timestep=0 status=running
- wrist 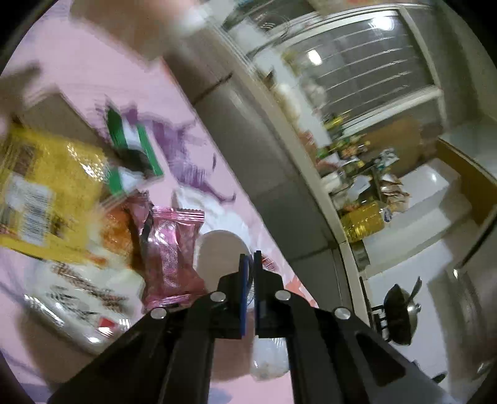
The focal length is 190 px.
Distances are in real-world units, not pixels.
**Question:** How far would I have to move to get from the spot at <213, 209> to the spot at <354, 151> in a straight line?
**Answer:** 1.146 m

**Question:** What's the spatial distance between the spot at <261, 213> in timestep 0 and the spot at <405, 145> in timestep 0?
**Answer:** 1.252 m

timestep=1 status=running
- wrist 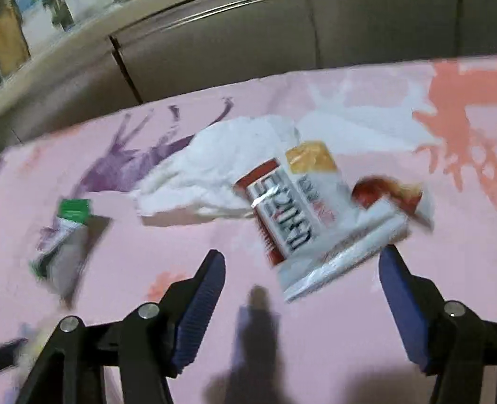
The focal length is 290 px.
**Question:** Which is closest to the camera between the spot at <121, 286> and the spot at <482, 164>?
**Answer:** the spot at <482, 164>

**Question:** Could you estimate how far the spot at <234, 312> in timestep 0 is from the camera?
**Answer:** 0.070 m

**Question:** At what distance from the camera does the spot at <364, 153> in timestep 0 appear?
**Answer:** 1.010 m

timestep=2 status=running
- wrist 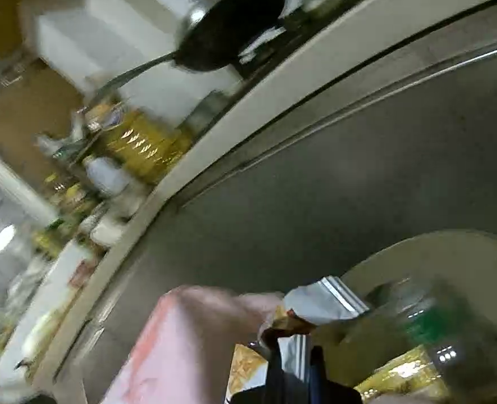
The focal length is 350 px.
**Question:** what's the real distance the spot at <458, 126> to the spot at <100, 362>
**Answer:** 0.887 m

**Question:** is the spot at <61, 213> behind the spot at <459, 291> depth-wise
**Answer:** yes

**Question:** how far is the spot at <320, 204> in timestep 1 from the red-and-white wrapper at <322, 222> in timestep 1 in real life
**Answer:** 0.009 m

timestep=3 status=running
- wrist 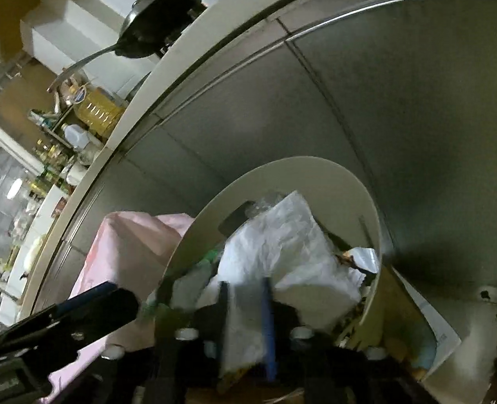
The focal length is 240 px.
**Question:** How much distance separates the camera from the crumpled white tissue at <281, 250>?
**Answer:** 0.147 m

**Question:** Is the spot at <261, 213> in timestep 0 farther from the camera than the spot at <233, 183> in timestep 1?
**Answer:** yes

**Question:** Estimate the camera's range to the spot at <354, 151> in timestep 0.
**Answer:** 1.042 m

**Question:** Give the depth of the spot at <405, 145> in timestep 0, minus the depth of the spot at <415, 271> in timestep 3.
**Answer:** 0.516 m

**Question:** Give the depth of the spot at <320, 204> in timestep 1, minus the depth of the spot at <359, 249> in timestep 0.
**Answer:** -0.826 m

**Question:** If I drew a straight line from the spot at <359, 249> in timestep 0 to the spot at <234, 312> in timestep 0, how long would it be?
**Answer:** 1.122 m

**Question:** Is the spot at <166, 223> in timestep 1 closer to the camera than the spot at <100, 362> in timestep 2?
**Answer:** yes

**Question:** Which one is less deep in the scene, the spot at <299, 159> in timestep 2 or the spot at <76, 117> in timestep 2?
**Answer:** the spot at <299, 159> in timestep 2

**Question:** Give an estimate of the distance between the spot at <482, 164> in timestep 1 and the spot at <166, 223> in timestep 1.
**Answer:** 0.225 m

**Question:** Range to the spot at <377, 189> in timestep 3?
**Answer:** 0.348 m

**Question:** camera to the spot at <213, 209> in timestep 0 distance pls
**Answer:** 0.231 m

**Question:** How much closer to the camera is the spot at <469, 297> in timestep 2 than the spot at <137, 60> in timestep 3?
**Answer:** 0.700 m

